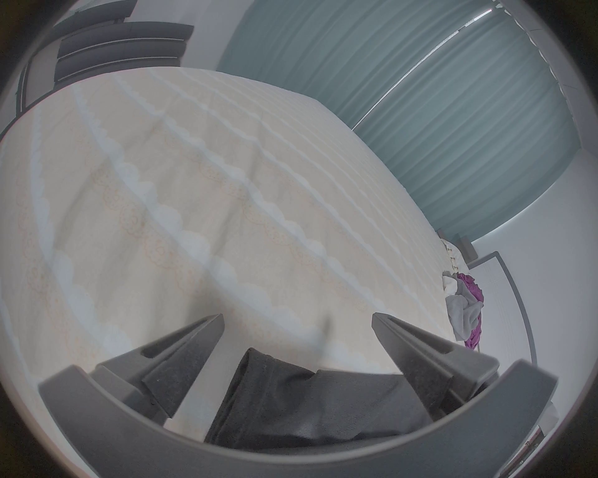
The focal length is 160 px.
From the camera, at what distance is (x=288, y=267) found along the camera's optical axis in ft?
0.445

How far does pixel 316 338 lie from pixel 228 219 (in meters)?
0.119

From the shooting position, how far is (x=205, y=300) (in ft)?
0.287

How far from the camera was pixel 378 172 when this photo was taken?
0.620 meters

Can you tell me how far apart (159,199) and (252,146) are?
0.139 m

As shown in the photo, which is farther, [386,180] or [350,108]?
[350,108]

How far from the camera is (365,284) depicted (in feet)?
0.613

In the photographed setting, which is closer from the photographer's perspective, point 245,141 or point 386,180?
point 245,141

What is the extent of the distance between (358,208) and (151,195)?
28.5cm

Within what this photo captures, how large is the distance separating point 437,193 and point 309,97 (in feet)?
4.419

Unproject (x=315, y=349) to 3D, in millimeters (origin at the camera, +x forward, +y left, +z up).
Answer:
(111, -14, -87)

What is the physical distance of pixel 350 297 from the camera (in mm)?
162

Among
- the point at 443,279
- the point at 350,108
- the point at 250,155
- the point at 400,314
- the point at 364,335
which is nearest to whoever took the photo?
the point at 364,335

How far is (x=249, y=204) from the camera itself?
0.469 feet

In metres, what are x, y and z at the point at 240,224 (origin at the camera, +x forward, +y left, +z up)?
(0.128, 0.047, 0.012)

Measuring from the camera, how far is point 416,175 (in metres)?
1.170

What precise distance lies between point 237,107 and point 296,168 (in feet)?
0.558

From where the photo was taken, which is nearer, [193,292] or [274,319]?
[193,292]

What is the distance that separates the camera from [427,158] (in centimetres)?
104.1

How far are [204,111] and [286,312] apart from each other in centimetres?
27.4

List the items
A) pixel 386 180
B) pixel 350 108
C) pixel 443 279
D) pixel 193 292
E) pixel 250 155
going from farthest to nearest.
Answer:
pixel 350 108 → pixel 386 180 → pixel 443 279 → pixel 250 155 → pixel 193 292

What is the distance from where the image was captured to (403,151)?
43.43 inches

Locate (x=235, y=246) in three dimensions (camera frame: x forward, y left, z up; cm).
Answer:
(11.7, 4.6, -0.6)
